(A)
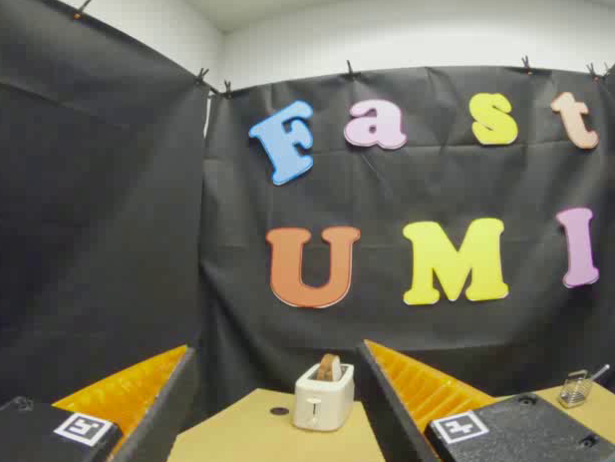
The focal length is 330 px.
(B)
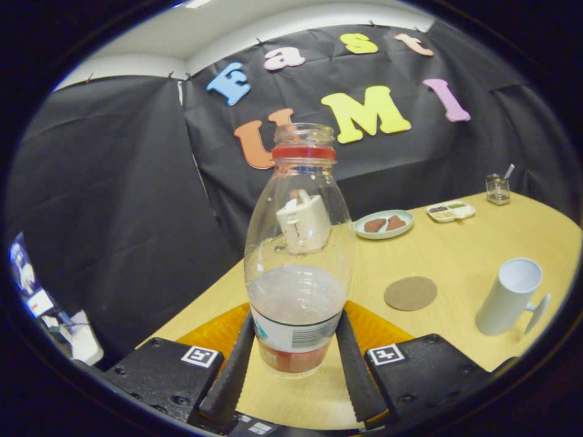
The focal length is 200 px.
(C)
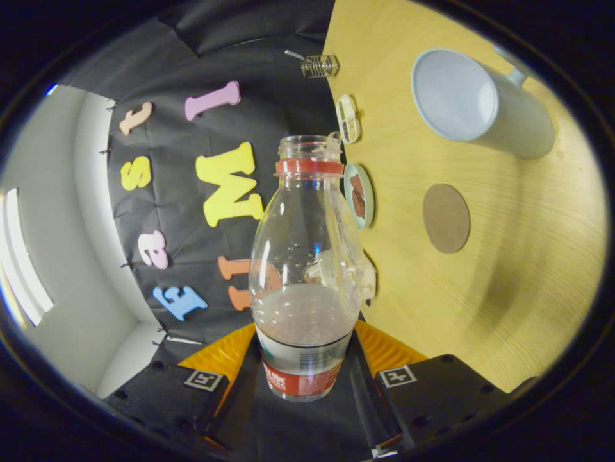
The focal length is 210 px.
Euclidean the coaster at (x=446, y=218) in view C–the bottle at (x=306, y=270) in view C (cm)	25.8
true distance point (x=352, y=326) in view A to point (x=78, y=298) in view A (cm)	80.5
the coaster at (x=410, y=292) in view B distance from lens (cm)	26.6
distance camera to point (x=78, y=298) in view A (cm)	72.4
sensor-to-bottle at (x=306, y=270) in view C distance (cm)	8.5
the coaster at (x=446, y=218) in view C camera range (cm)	24.8
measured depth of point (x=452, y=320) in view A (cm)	89.3
